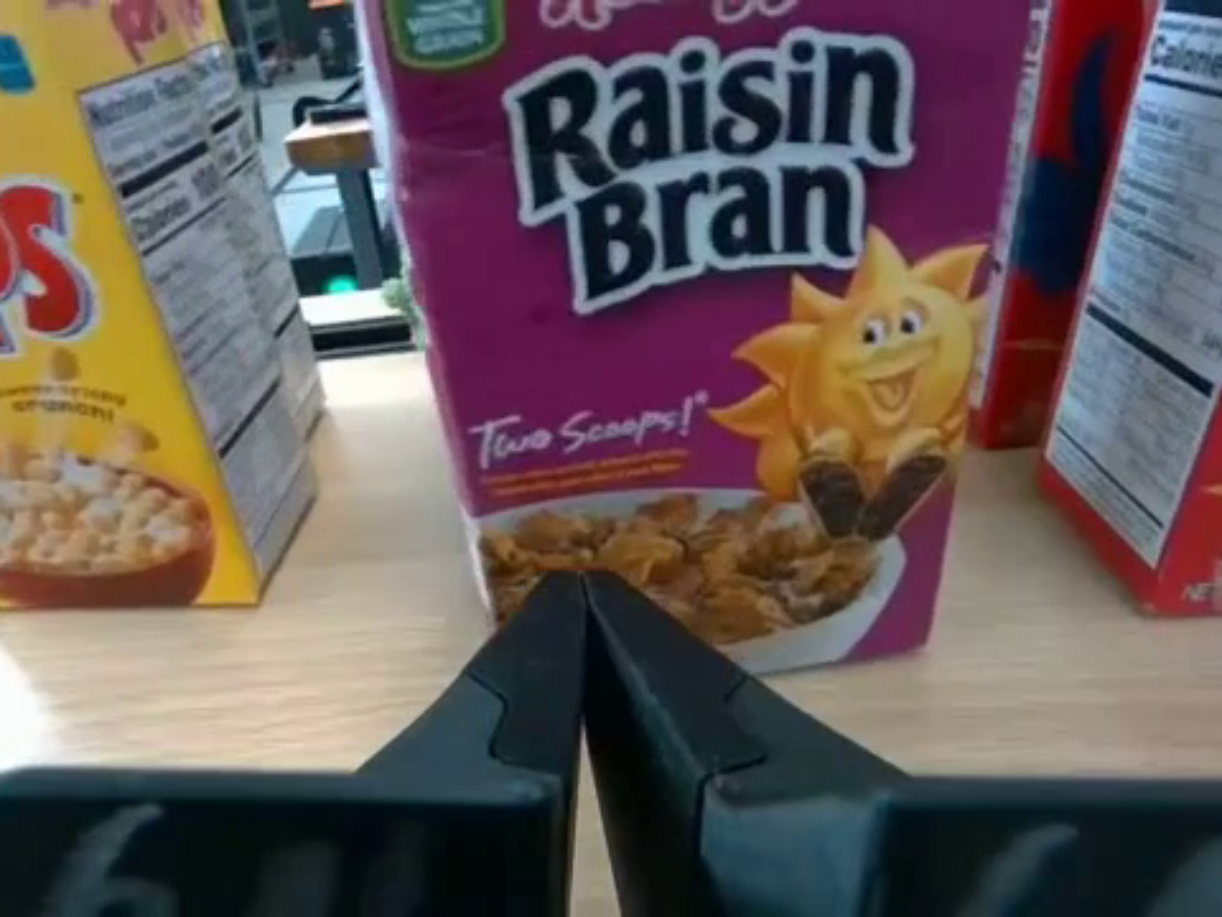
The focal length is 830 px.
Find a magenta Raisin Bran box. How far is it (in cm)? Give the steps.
Location: (714, 304)
Edge pixels: (428, 338), (986, 338)
Size in the image = 986 - 428 = 558 px
Actual size ~ 7.3 cm
Depth = focal length * actual size / size in the image = 830 * 7.3 / 558 = 10.9 cm
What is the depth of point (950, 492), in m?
0.123
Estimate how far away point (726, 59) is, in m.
0.091
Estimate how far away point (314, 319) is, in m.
0.650
